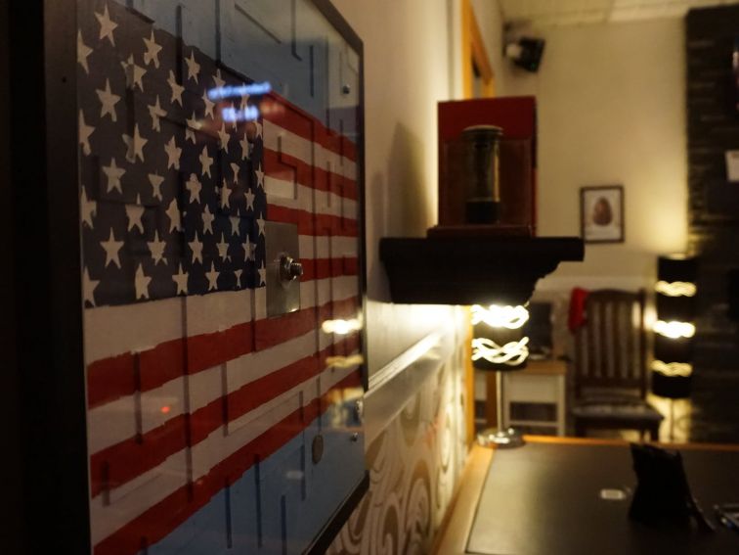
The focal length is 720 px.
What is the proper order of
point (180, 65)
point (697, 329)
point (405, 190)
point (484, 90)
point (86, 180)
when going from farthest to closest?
1. point (697, 329)
2. point (484, 90)
3. point (405, 190)
4. point (180, 65)
5. point (86, 180)

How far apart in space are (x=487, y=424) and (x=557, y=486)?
0.82 meters

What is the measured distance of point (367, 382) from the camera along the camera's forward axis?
1.16 meters

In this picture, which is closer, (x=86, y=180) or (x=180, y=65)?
(x=86, y=180)

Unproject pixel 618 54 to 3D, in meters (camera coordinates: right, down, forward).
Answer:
(1.71, -1.53, 4.95)

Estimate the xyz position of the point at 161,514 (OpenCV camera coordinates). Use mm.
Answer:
(-161, 184, 559)

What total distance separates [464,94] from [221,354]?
2.03 m

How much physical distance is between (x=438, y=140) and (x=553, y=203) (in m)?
3.53

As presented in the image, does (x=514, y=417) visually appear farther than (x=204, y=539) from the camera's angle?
Yes

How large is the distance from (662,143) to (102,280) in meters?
4.98

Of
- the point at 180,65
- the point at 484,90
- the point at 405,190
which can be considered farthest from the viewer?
the point at 484,90

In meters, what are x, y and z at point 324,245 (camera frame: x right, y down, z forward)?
(-0.06, -0.04, 0.96)

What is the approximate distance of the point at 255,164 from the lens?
2.40ft

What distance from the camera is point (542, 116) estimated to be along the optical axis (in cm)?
506

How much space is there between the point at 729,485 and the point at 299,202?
65.5 inches

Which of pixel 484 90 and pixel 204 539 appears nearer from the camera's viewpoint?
pixel 204 539

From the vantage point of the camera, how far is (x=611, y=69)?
4.96m

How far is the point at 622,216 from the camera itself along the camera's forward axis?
193 inches

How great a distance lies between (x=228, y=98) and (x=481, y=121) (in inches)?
43.1

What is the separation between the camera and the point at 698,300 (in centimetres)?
471

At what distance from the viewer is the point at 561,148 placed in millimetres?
5023

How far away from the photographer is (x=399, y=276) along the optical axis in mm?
1423

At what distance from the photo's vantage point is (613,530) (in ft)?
5.48
